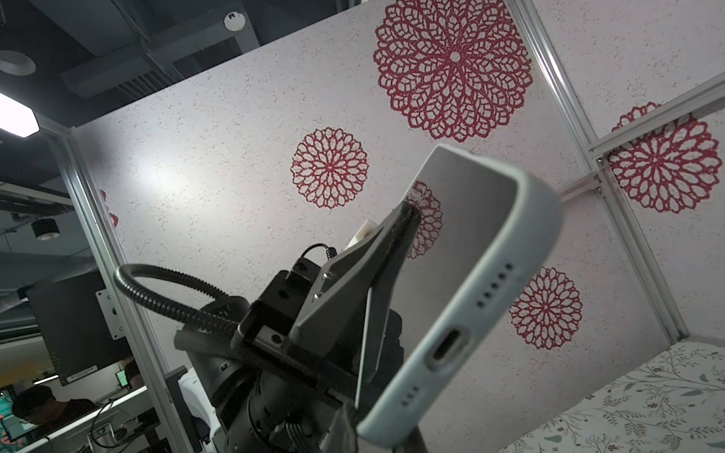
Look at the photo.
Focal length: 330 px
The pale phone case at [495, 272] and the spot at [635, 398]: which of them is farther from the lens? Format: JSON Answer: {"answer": "spot at [635, 398]"}
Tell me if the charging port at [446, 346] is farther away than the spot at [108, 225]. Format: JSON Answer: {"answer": false}
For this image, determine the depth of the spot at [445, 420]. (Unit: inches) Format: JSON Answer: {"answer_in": 26.4}
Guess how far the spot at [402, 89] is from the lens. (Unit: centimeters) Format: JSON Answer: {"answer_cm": 76.0}
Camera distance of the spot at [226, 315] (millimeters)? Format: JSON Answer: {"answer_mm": 252}
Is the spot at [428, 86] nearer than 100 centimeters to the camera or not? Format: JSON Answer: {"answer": true}
